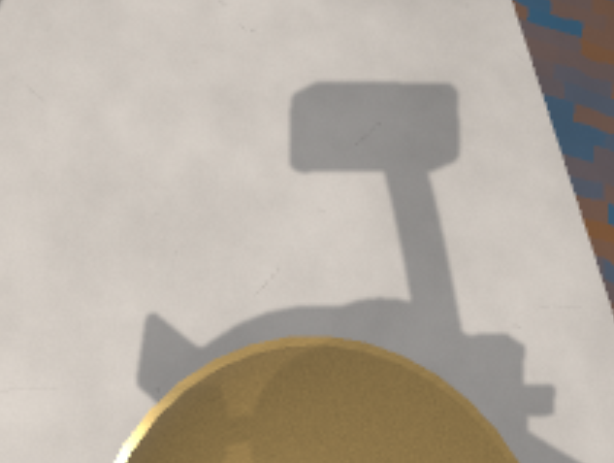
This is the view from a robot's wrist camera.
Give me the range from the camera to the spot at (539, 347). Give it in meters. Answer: Roughly 0.329 m.
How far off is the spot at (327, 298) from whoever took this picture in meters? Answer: Roughly 0.301 m.
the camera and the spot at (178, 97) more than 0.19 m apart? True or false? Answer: True.
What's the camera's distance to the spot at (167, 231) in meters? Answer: Roughly 0.284 m.
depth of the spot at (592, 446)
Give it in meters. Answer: Roughly 0.325 m.
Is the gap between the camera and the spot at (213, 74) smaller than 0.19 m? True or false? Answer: False.
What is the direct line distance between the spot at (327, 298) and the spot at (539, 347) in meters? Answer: Roughly 0.090 m.
